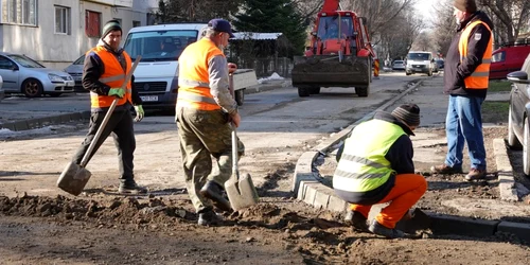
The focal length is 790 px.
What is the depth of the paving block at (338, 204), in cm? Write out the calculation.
Edges: (328, 201), (347, 207)
Real span ≈ 17.9 cm
Span in pixels = √((347 − 328)² + (207 − 201)²) = 20 px
Depth = focal length × real span / span in pixels = 790 × 17.9 / 20 = 707.0 cm
